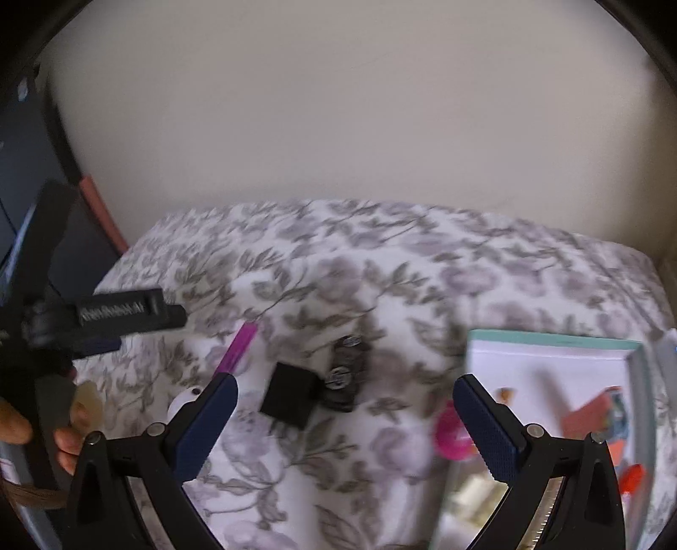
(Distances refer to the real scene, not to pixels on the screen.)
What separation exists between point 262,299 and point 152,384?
0.192m

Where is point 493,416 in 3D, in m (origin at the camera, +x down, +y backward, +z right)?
(0.041, -0.073, 0.052)

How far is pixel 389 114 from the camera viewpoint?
1.037ft

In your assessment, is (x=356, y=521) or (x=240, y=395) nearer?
(x=356, y=521)

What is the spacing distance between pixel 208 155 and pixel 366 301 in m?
0.526

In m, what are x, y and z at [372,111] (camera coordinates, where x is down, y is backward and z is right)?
(-0.285, -0.323, 0.044)

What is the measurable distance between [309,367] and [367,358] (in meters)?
0.057

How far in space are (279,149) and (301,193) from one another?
10.1cm

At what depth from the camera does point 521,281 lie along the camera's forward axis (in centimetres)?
25.1

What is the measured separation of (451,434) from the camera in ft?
0.407

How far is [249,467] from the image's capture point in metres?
0.184

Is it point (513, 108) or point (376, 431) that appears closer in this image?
point (376, 431)

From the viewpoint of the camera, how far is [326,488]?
16.5 cm

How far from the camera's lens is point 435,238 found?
0.325 meters

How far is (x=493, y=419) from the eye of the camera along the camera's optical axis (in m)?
0.072

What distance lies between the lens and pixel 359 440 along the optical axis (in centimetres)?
18.8

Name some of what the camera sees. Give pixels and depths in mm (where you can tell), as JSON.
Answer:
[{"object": "teal-rimmed tray", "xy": [549, 339], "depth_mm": 177}, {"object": "pink ball", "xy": [453, 431], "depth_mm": 124}, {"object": "purple bar", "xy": [238, 346], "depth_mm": 264}, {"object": "black box", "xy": [290, 393], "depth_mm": 200}, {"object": "car", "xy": [345, 376], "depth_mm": 203}, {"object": "orange case", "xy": [593, 414]}]

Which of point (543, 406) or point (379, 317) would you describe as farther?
point (379, 317)
